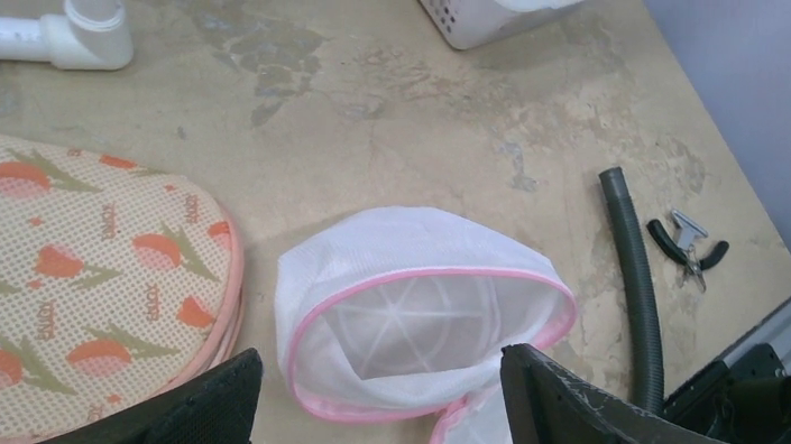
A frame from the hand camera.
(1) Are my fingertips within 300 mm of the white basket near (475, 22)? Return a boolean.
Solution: False
